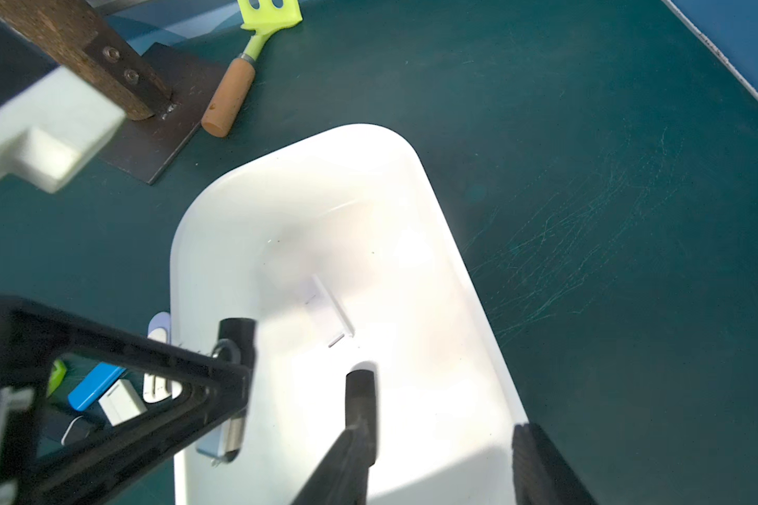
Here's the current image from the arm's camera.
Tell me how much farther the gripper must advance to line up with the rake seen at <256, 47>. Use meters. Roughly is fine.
The rake seen at <256, 47> is 0.39m ahead.
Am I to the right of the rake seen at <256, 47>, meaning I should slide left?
yes
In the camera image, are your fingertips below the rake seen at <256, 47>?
Yes.
